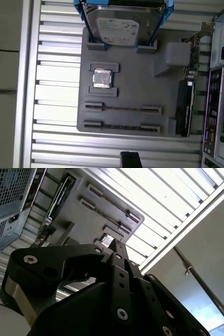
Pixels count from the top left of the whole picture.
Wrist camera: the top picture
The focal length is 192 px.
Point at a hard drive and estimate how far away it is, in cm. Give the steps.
Pixel: (123, 24)
Edge pixels: (80, 14), (164, 21)
Span in the image = √((164 - 80)² + (21 - 14)²) = 84 px
True span ≈ 11.0 cm
Distance = focal length × true span / span in the image = 192 × 11.0 / 84 = 25.1 cm
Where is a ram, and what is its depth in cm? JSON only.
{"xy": [123, 109], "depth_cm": 36.9}
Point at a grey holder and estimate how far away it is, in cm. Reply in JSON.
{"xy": [130, 92], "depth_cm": 37.0}
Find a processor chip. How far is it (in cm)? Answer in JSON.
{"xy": [101, 78], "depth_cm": 35.9}
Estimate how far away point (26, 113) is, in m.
0.381
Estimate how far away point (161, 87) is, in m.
0.370
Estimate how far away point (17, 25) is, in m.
1.167
